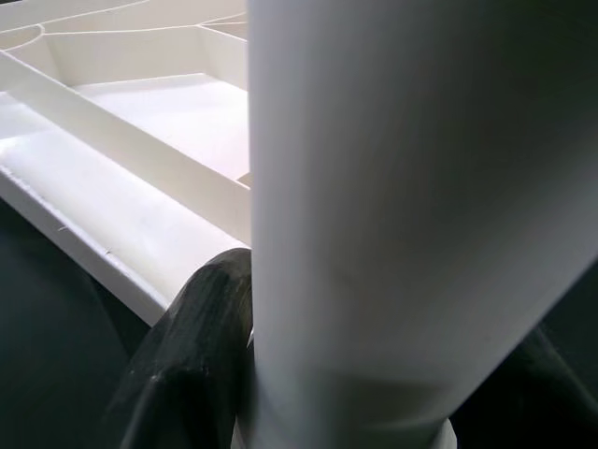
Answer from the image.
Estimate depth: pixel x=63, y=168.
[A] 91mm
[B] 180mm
B

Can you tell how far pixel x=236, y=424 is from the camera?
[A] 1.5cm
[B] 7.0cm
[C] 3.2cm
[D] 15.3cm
B

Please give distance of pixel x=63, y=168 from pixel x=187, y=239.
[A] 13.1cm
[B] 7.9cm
B

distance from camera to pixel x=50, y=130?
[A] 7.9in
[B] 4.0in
A

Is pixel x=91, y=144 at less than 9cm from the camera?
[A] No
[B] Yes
A

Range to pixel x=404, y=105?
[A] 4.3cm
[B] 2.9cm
A

